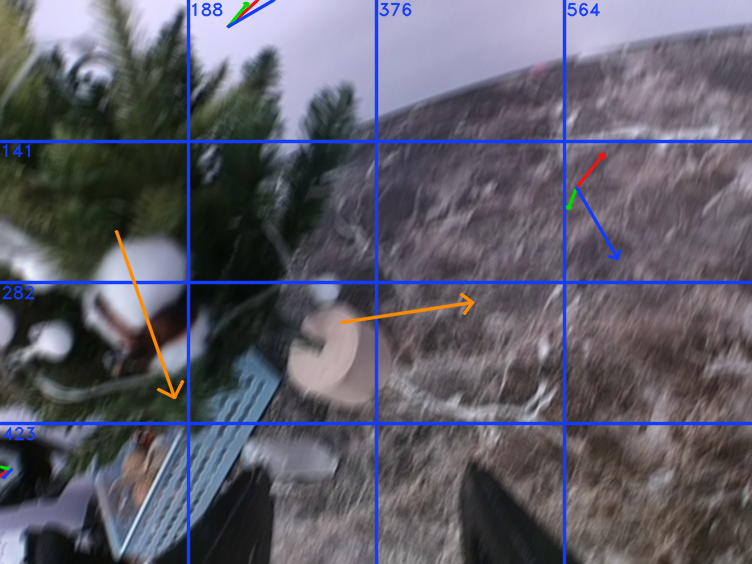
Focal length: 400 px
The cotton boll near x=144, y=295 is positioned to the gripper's left.
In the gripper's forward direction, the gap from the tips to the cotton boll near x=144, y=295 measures 5.1 cm.
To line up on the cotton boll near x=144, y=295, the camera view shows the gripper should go up.
